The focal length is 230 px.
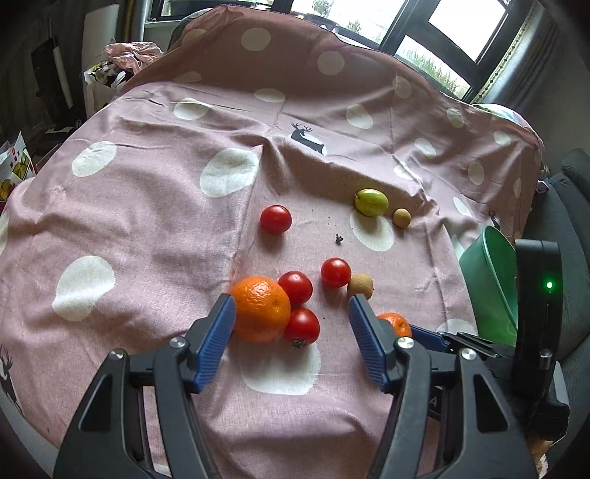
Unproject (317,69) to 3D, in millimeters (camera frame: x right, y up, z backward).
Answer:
(45, 361, -371)

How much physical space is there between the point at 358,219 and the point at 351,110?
26.8 centimetres

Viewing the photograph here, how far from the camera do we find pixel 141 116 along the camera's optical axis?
22.3 centimetres

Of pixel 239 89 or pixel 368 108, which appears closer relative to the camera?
pixel 239 89

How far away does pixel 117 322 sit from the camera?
101 mm

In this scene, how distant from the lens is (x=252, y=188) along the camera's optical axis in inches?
7.38

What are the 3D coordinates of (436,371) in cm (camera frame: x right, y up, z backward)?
(5.3, -4.9, -6.2)

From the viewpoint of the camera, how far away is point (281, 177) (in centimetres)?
22.6

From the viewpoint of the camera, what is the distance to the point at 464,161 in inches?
17.08

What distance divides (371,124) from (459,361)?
43.7 centimetres

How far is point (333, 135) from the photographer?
344mm

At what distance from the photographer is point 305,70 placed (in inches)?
14.60

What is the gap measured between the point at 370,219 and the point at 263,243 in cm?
13.5

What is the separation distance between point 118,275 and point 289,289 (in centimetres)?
13.0

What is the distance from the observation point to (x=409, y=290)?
0.21 m

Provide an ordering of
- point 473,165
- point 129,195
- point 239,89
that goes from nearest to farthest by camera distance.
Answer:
point 129,195
point 239,89
point 473,165

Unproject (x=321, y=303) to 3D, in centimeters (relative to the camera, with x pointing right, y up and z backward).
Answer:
(2.1, -5.0, -17.6)

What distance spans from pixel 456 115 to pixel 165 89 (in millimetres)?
671

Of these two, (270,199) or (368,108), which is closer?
(270,199)

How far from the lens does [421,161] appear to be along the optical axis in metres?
0.40

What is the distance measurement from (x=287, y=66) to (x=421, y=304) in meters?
0.48

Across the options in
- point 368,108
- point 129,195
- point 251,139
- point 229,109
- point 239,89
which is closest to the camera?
point 129,195

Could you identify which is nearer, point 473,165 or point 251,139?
point 251,139
